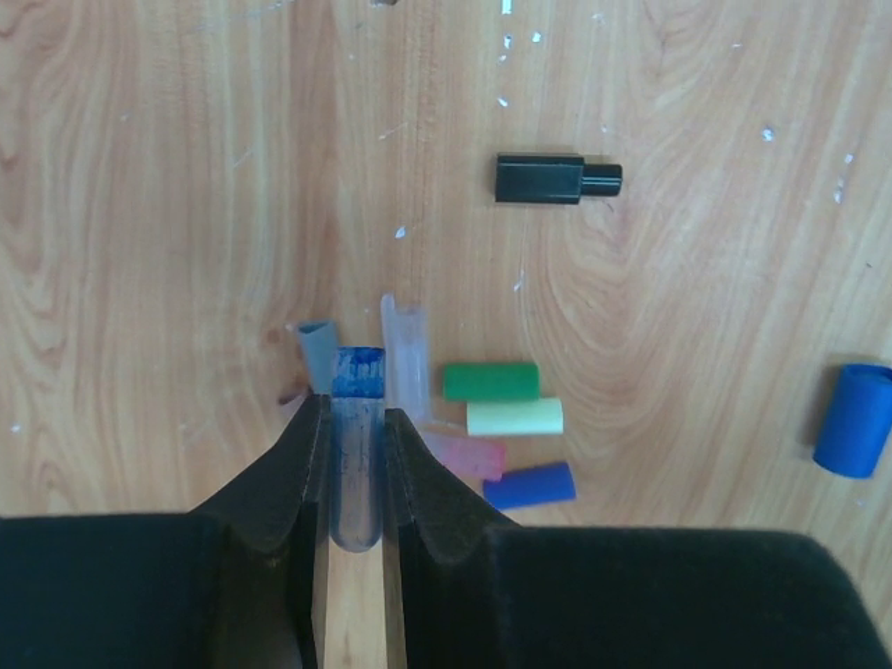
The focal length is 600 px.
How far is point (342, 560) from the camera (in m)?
0.243
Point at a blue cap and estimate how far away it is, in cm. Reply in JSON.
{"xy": [873, 386], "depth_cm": 16.5}
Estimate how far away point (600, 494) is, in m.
0.209
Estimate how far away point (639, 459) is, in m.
0.201
